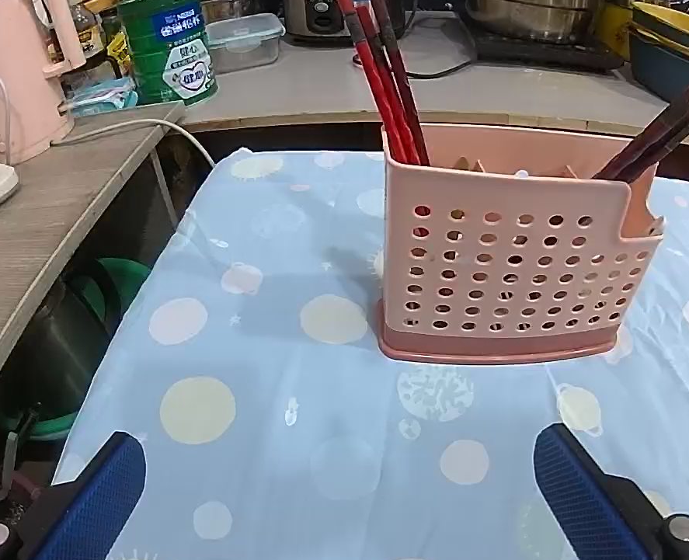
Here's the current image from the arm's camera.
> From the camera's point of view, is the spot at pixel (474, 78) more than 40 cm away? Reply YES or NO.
YES
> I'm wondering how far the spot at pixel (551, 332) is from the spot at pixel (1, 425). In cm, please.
64.5 cm
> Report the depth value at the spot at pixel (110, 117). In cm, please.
60.4 cm
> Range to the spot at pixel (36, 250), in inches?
14.9 in
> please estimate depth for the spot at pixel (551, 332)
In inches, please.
12.0 in
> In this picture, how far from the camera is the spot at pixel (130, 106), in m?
0.636 m
